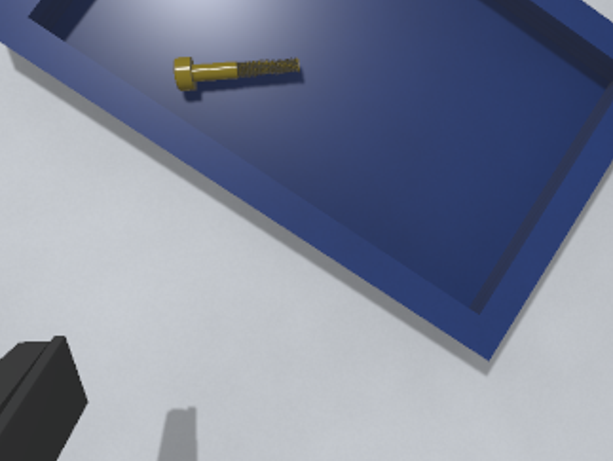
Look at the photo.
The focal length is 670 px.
How far is the bolt at column 226, row 71 from where the picture was taken?
15.4 cm
From where this photo was taken, how far away is point column 346, row 365?
16.3 cm
Quick one: depth of the tray at column 378, row 19?
15.9 cm
What distance separates point column 469, row 148 from the camera?
15.9 cm
Work out how far point column 306, row 228 is from point column 479, row 156.
4.7 cm
